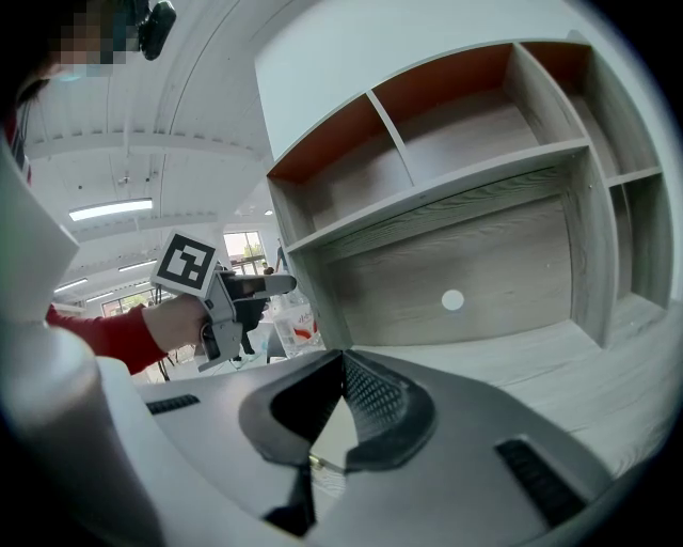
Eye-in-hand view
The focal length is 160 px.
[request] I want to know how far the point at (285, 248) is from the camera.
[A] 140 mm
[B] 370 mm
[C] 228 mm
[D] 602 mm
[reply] B
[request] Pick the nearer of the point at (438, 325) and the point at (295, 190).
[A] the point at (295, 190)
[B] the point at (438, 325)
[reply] B
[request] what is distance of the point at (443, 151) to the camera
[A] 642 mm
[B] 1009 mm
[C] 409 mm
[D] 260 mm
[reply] D
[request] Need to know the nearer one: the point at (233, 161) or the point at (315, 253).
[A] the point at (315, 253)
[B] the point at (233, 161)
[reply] A
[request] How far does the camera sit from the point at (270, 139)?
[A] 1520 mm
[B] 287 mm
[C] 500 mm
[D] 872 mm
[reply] C
